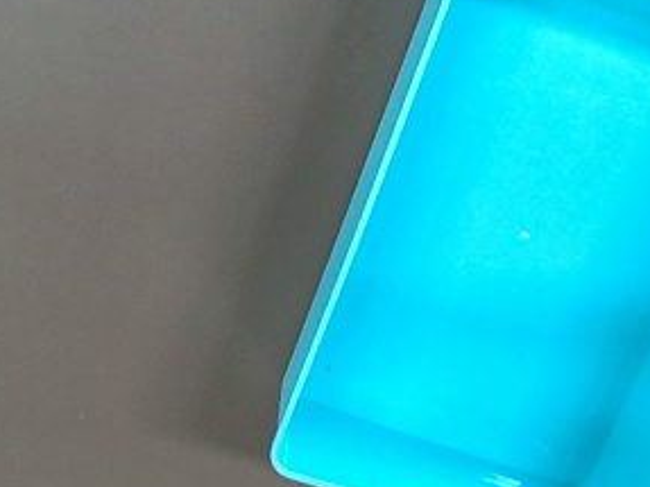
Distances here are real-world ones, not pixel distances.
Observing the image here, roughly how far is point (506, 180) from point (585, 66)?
0.083m

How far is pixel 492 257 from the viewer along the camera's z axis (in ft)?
1.921

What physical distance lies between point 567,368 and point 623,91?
18.2 centimetres

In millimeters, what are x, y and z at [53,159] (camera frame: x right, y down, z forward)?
(-174, -54, 546)

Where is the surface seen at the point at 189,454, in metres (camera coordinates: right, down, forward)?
(-0.094, 0.146, 0.597)

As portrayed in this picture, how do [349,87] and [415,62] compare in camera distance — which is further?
[349,87]

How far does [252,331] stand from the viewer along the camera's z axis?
1.910ft

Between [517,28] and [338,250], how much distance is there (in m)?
0.176

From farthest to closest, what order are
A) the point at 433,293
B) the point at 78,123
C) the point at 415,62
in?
the point at 433,293 > the point at 78,123 > the point at 415,62

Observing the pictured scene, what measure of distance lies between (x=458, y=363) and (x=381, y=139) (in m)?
0.171

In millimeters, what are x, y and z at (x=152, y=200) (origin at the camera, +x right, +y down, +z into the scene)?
(-111, -28, 557)

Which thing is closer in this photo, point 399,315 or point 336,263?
point 336,263

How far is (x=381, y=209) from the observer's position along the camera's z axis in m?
0.573

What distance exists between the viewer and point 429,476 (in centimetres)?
55.7

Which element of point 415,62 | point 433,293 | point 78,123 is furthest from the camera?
point 433,293

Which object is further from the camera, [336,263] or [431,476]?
[431,476]

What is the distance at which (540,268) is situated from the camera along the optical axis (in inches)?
23.22

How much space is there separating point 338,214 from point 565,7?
184 millimetres

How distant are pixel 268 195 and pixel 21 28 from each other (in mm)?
187

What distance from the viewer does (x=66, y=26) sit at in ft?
1.736

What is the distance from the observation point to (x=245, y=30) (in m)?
0.541

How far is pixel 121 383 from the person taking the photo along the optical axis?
58.2cm

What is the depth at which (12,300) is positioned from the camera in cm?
56.2
